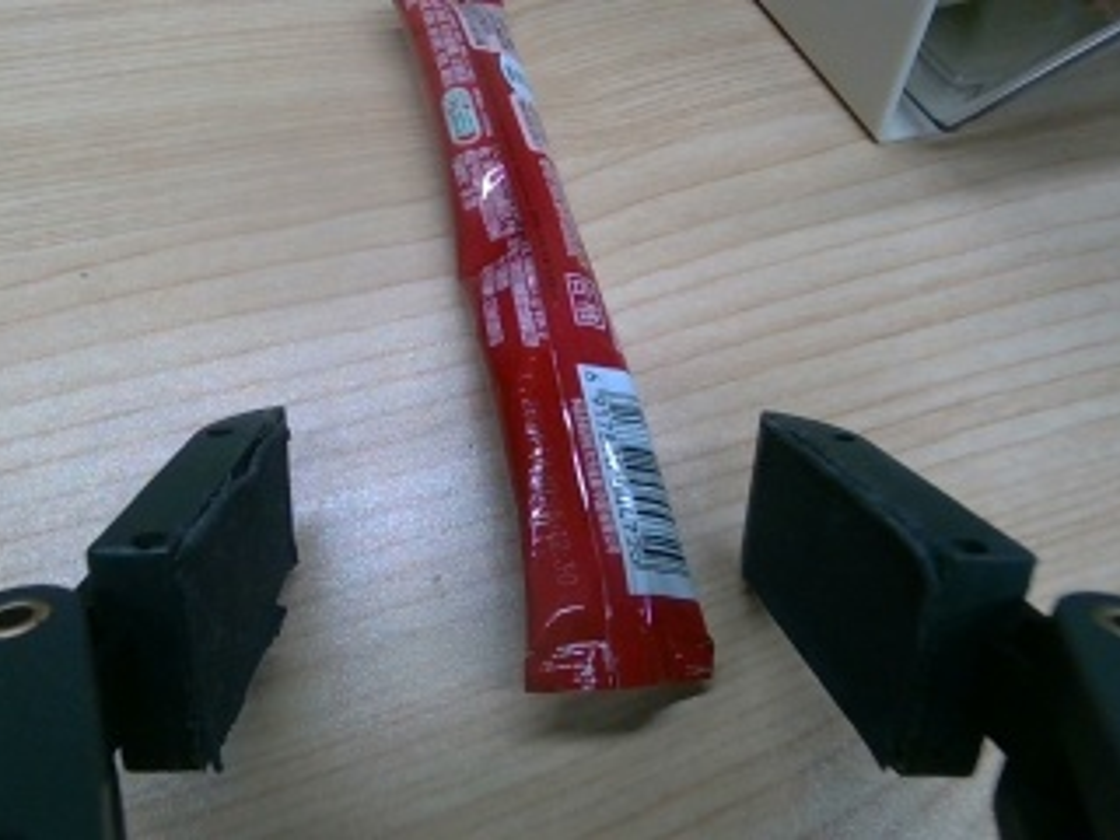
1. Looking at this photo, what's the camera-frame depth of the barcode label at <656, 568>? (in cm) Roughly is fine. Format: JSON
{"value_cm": 10}
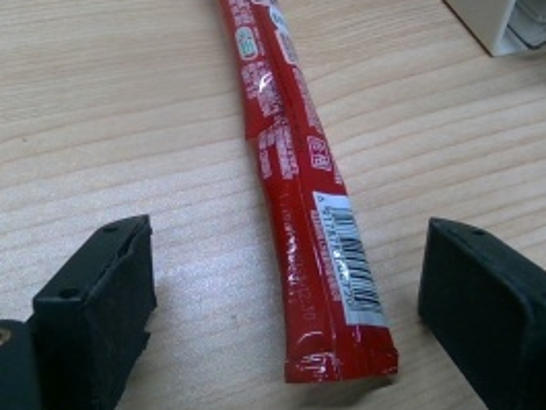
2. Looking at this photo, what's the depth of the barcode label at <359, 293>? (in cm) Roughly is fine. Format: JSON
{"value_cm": 10}
